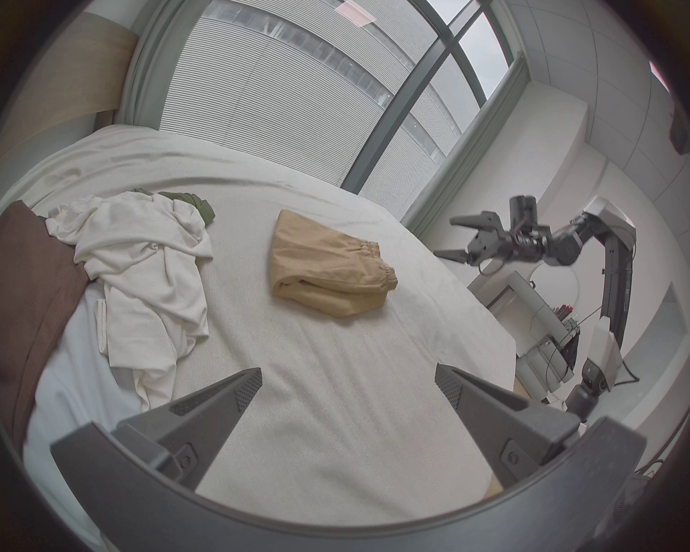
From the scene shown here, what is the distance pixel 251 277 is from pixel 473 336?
0.63 m

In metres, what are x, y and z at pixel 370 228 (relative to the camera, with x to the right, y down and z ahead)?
(0.112, -0.205, 0.775)

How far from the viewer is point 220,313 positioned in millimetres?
189

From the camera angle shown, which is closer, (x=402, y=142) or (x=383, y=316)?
(x=383, y=316)

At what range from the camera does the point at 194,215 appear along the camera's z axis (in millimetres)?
221

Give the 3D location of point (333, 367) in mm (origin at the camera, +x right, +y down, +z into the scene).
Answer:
(-13, 115, 219)

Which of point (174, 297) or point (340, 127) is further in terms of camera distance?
point (340, 127)

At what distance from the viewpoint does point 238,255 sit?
0.881ft

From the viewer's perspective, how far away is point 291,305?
10.20 inches

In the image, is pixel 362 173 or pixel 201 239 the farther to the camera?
pixel 362 173

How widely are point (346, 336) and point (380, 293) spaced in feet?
0.38

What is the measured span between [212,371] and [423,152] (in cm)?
186.8

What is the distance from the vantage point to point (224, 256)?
25.1 cm

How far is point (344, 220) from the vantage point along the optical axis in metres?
0.66

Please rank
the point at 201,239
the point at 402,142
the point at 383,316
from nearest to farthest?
the point at 201,239 → the point at 383,316 → the point at 402,142

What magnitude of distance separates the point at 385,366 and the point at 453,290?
655 millimetres

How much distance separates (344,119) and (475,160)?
144.5 cm

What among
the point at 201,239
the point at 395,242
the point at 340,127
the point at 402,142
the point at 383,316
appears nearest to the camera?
the point at 201,239

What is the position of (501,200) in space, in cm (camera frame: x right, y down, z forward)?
(155.8, -74.5, 141.1)

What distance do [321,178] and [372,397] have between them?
1399 millimetres

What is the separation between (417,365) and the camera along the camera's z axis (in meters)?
0.30

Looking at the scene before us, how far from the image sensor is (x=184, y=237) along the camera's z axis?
0.19m

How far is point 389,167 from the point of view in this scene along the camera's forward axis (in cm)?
135.3
